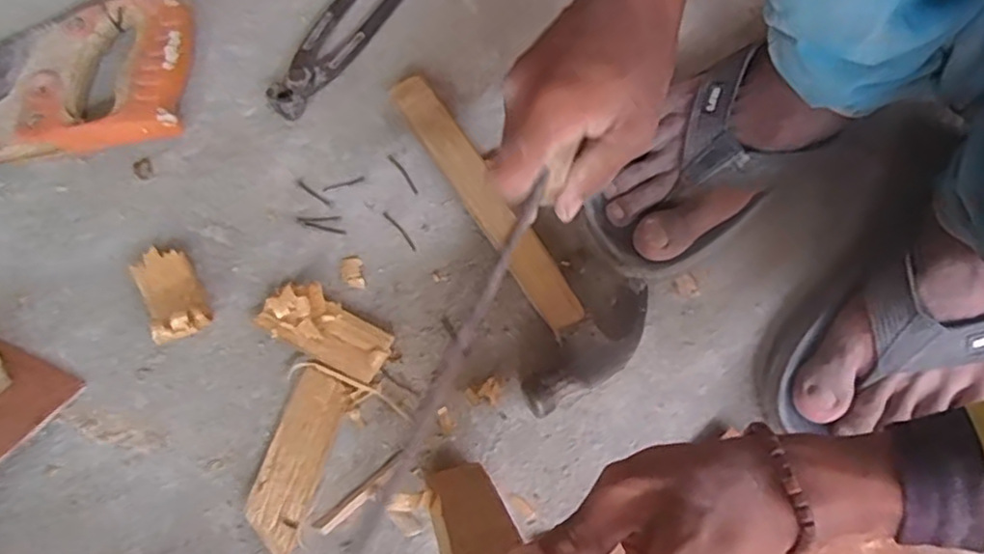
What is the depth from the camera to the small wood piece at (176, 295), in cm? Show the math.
Opposite edges: (154, 246), (185, 337)
Real size across the view ≈ 6.2 cm
Apparent size = √((185 − 154)² + (337 − 246)²) = 96 px
Focal length ≈ 670 px
Depth = focal length × real size / apparent size = 670 × 6.2 / 96 = 43.3 cm
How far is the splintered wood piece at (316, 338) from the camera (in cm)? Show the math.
Opposite edges: (269, 296), (388, 358)
Real size across the view ≈ 8.5 cm
Apparent size = √((388 − 269)² + (358 − 296)²) = 134 px
Depth = focal length × real size / apparent size = 670 × 8.5 / 134 = 42.5 cm
